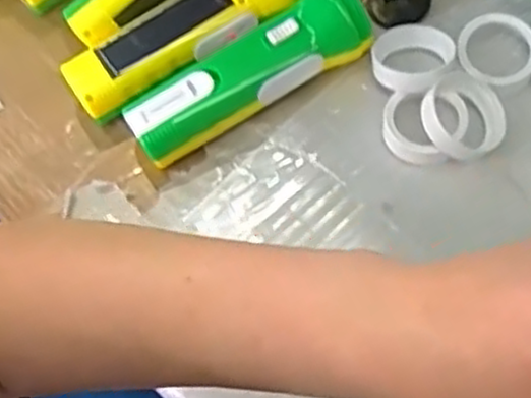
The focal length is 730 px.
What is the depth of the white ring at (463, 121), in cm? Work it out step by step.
Edge pixels: (461, 70), (461, 161)
Physical size ≈ 5.7 cm
Size in the image = 161 − 70 = 91 px
Depth = focal length × physical size / size in the image = 730 × 5.7 / 91 = 45.7 cm
